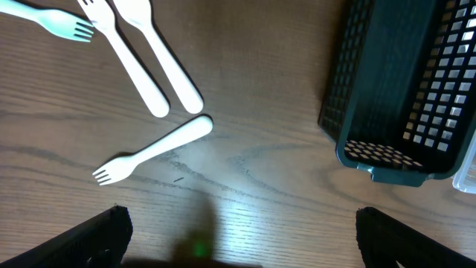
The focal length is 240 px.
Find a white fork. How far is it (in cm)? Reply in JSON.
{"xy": [117, 168], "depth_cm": 29.1}
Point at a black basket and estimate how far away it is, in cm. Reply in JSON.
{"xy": [397, 120], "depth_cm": 30.3}
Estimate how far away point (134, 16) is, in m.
0.254
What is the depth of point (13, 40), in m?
0.255
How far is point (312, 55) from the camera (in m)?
0.282
